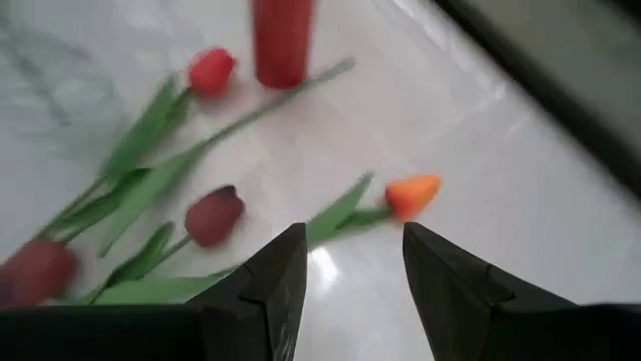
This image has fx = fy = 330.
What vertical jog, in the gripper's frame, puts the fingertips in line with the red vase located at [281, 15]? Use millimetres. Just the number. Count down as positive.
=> -87
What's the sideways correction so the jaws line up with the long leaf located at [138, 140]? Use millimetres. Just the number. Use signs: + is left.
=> 164
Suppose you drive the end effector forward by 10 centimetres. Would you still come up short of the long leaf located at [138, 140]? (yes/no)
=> Yes.
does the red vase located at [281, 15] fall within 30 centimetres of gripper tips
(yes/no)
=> Yes.
